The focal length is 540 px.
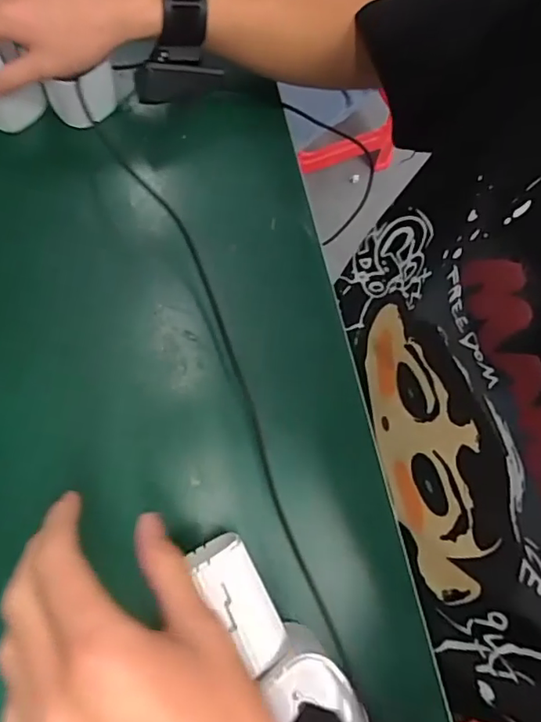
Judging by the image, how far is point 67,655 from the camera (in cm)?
19.5

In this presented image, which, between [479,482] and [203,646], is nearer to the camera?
[203,646]

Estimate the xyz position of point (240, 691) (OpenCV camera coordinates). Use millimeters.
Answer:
(-14, 114, 218)

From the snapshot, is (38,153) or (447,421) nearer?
(447,421)

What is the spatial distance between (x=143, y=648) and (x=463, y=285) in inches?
8.57

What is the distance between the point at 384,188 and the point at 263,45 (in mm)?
957

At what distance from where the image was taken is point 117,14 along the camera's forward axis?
33.5 centimetres

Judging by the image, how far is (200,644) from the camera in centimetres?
22.0

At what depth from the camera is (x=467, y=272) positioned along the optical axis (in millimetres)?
290

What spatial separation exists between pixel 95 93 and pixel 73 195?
9.4 cm

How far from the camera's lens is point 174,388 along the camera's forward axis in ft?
1.721

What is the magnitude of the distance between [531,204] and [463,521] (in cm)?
18.2

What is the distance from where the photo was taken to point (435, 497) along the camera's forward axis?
1.203ft

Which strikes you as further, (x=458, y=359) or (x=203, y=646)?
(x=458, y=359)

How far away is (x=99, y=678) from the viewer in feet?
0.635

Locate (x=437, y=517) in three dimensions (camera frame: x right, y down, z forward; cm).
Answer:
(9.6, 8.7, 36.8)

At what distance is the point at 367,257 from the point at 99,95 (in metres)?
0.273

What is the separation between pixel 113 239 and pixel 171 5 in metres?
0.203

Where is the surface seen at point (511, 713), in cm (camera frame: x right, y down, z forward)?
(12.3, 18.1, 35.5)

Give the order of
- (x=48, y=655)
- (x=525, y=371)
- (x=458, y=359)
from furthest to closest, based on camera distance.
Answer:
(x=458, y=359)
(x=525, y=371)
(x=48, y=655)

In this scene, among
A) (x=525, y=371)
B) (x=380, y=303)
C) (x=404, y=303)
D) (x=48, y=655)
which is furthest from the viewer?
(x=380, y=303)

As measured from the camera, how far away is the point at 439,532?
36.7 centimetres

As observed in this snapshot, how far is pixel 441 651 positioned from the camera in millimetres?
408
